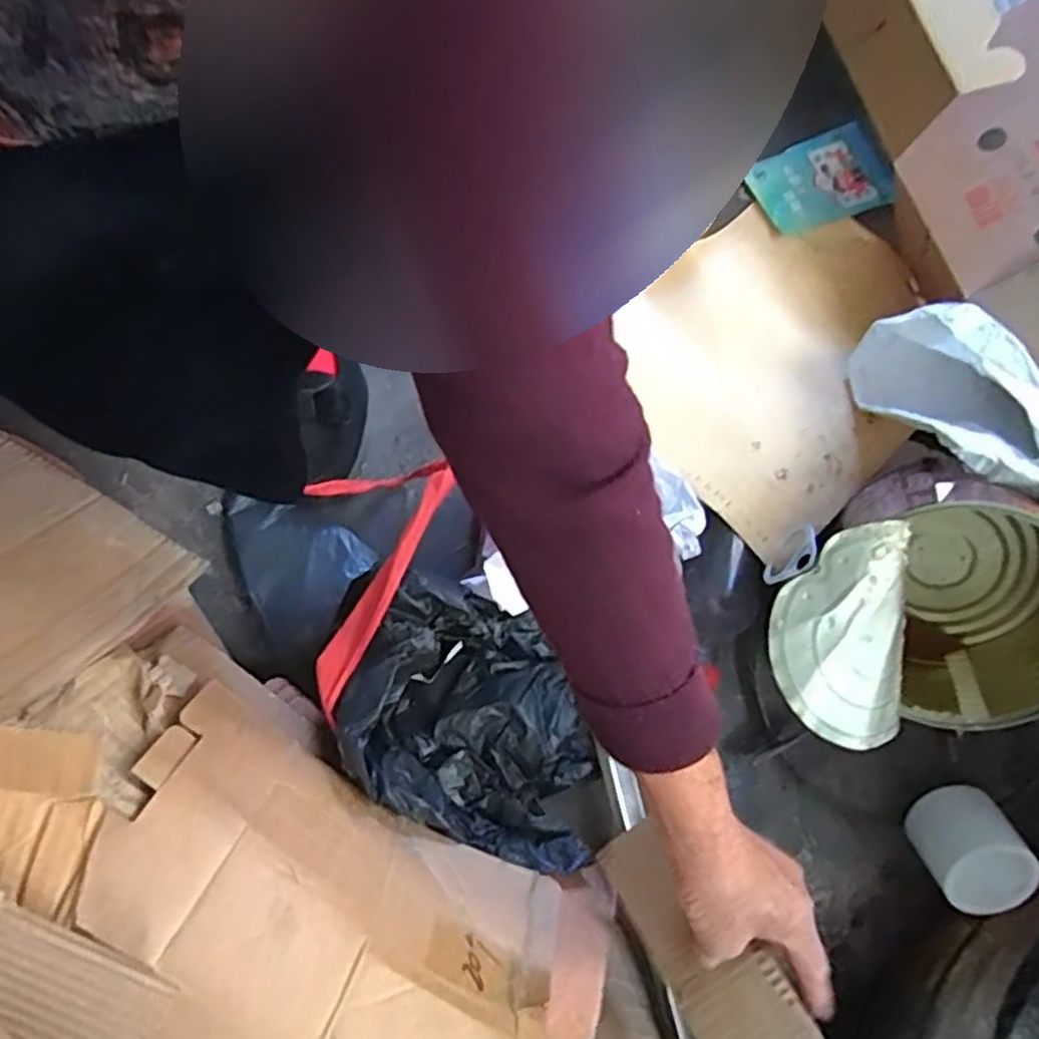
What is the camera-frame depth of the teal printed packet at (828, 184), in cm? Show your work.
Edges: (760, 208), (881, 158)
Physical size parallel to the image plane ≈ 13.5 cm
Size in the image = sqrt((881 - 760)^2 + (208 - 158)^2) = 131 px
Focal length ≈ 730 px
Distance from the camera = focal length * physical size / size in the image = 730 * 13.5 / 131 = 75.2 cm
